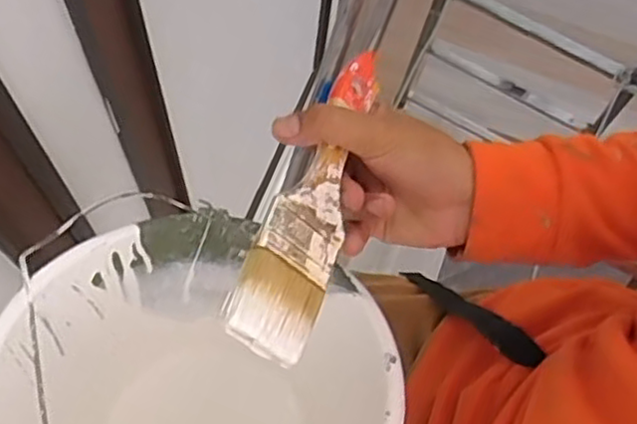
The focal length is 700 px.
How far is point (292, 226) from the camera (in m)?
0.386
